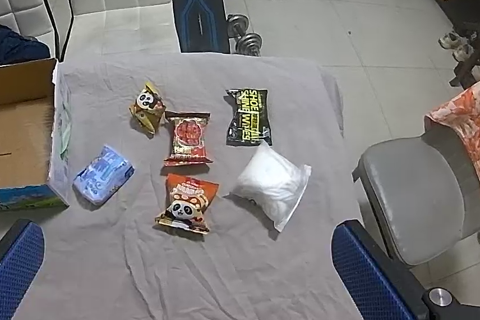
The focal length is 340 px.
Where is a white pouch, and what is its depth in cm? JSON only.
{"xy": [273, 182], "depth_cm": 53.7}
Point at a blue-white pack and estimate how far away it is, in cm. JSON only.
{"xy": [104, 174], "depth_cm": 56.0}
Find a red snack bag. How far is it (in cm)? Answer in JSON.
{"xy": [187, 140], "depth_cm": 61.0}
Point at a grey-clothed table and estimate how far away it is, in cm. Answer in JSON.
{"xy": [167, 291], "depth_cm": 48.7}
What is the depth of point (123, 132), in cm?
63.8
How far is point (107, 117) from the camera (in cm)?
65.5
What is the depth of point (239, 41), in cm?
168.7
